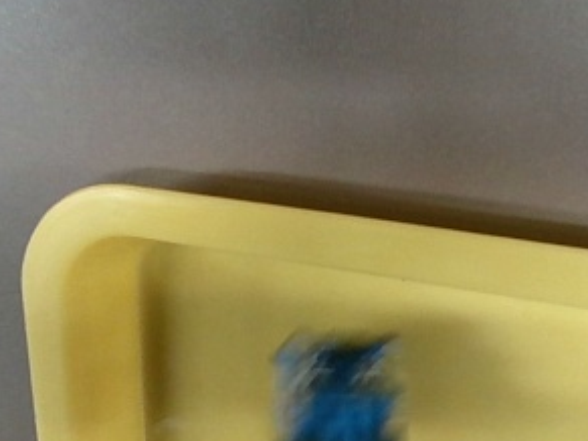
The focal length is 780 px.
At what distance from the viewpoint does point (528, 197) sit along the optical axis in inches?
8.13

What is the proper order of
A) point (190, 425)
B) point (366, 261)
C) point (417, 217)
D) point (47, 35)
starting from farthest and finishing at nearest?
point (190, 425) → point (47, 35) → point (417, 217) → point (366, 261)

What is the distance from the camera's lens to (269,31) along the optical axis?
0.217 m

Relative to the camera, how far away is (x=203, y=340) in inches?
9.87

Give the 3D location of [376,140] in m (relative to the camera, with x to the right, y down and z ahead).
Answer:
(0.022, -0.021, 0.215)

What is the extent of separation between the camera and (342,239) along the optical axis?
197 mm

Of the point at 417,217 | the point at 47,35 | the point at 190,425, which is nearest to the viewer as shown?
the point at 417,217

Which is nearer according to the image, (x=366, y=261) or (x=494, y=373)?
(x=366, y=261)

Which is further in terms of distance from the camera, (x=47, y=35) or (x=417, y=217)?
(x=47, y=35)

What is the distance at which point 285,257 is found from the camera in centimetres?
20.3

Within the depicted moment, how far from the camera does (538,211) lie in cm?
20.7

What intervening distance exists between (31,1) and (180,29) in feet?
0.156

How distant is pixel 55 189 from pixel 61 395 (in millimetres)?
65

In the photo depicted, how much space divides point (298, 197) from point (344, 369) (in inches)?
2.03

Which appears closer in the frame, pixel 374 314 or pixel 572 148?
pixel 572 148

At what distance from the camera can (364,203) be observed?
0.221 metres

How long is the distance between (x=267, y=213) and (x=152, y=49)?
0.207 ft

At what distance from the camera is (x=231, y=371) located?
0.823 ft

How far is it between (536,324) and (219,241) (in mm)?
91

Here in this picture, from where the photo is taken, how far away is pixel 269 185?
229 millimetres

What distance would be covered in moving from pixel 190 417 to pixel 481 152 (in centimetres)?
13.1

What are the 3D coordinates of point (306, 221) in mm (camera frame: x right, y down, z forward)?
(3, 1, 199)

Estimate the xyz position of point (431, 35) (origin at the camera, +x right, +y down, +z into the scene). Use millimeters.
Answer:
(35, -46, 204)
